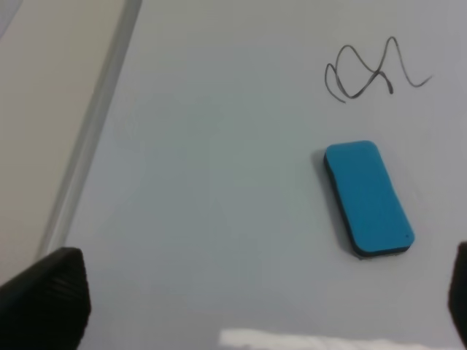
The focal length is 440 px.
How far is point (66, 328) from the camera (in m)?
0.112
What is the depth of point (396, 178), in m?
0.366
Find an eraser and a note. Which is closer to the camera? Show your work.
Eraser: pixel (367, 197), depth ≈ 34.3 cm
Note: pixel (373, 71), depth ≈ 42.4 cm
Compare the depths: 34.3 < 42.4
Answer: eraser
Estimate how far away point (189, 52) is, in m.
0.436
